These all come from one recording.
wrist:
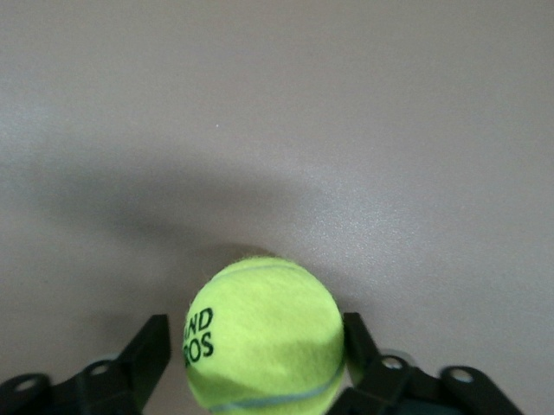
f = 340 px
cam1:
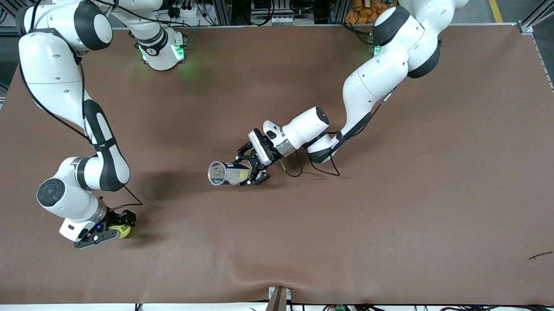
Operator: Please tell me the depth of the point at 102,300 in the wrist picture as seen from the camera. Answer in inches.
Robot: It's 6.6 inches away.
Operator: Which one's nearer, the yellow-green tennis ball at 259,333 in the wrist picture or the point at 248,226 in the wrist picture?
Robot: The yellow-green tennis ball at 259,333 in the wrist picture is the nearer one.
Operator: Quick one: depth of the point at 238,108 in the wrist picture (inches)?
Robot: Roughly 6.9 inches from the viewpoint.
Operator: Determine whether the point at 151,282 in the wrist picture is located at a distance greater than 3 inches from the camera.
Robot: yes
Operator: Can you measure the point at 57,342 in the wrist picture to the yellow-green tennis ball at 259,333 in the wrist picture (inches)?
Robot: Looks like 4.7 inches.
